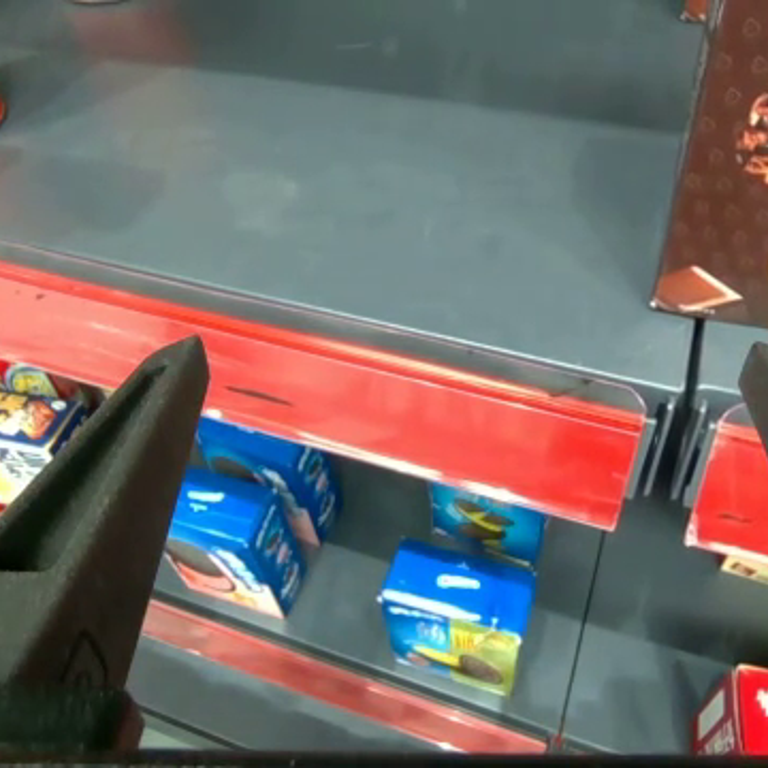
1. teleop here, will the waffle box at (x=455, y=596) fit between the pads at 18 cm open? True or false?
True.
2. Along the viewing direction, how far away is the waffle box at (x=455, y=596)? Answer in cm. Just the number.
45.0
